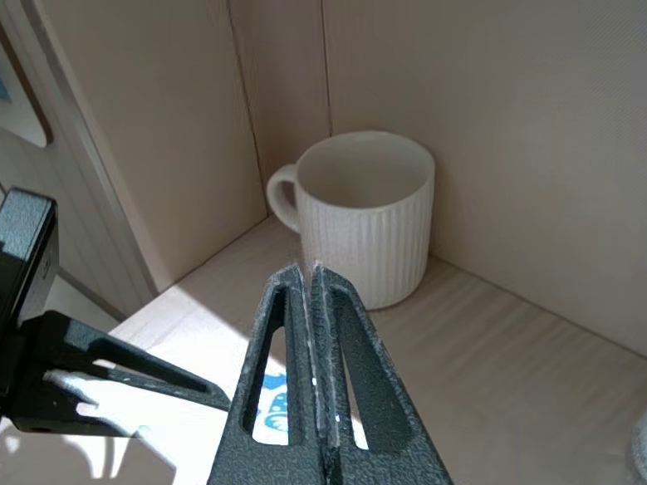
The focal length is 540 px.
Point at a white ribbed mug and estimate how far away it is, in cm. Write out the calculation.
Pixel: (360, 175)
Opposite edges: (325, 139), (415, 288)
Apparent span = sqrt((415 - 325)^2 + (288 - 139)^2) = 174 px
Physical span: about 12.5 cm
Distance from the camera = focal length * physical span / apparent span = 540 * 12.5 / 174 = 38.8 cm
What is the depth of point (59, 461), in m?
0.349
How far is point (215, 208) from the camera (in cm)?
44.0
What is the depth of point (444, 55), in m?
0.316
